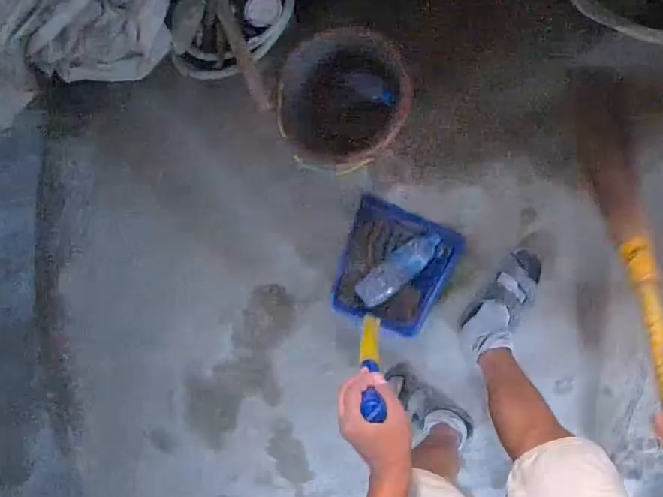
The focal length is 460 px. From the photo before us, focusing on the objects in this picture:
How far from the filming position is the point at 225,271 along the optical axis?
1.212 meters

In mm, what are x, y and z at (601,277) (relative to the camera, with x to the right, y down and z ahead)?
(667, 64, 1012)

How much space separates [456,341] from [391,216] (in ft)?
1.171

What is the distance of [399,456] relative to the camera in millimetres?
514

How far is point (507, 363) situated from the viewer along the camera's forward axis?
929mm

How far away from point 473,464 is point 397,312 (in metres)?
0.554

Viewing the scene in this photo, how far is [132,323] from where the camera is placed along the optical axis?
1275 millimetres

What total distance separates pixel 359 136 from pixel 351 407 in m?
0.584

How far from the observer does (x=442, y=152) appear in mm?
1056

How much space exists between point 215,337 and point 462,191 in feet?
2.535

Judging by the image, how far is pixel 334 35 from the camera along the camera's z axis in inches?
35.23

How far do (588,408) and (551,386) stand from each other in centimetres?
13.5

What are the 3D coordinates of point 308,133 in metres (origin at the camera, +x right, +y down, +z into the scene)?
(-0.057, -0.242, 0.973)

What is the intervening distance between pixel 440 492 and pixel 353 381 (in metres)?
0.273

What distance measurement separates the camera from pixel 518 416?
76.6cm

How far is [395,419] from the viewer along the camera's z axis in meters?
0.527

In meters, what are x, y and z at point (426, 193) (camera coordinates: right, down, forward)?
(0.220, -0.130, 1.071)

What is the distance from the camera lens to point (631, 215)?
3.182 ft
